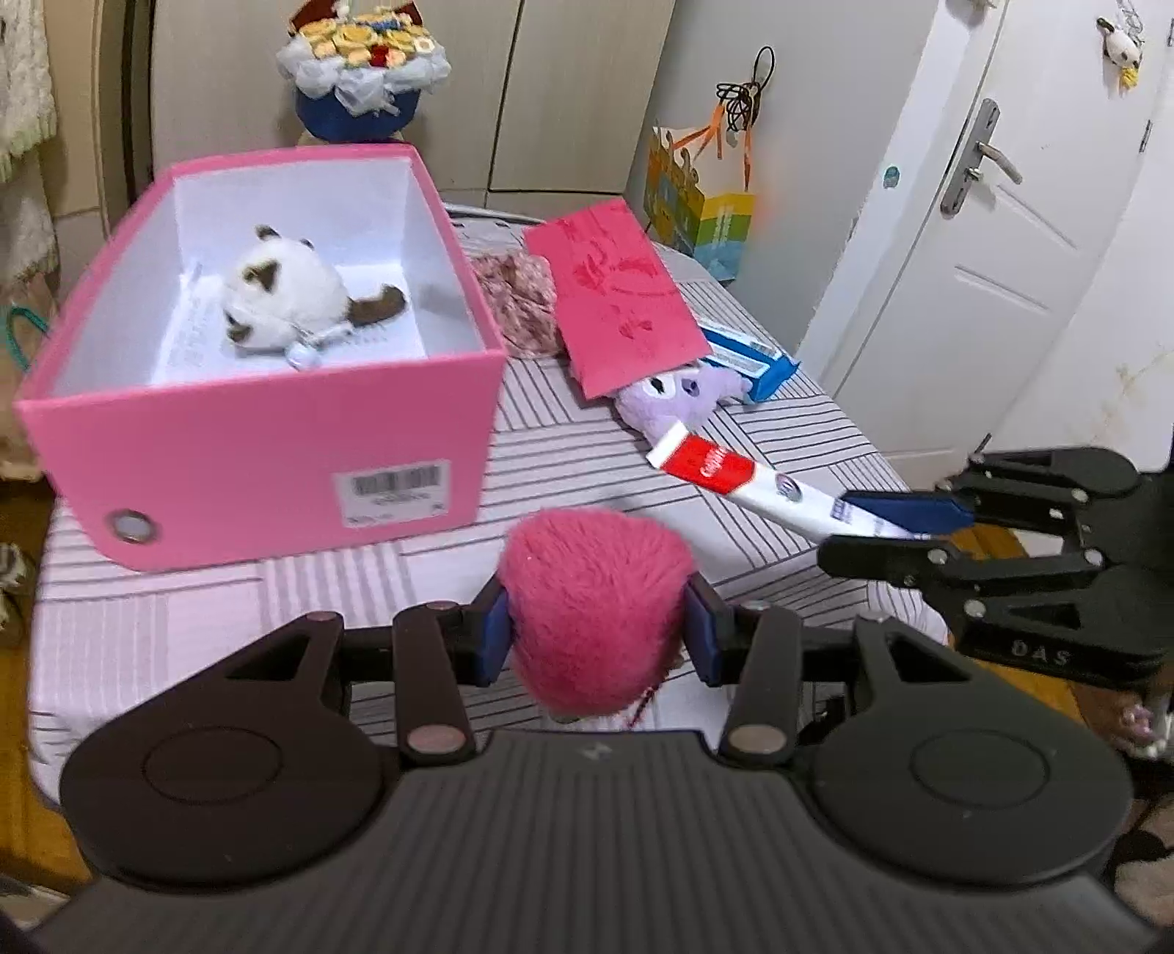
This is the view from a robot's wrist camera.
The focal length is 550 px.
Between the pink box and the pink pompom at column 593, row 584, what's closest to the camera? The pink pompom
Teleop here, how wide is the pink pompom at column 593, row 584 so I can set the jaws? Approx. 44 millimeters
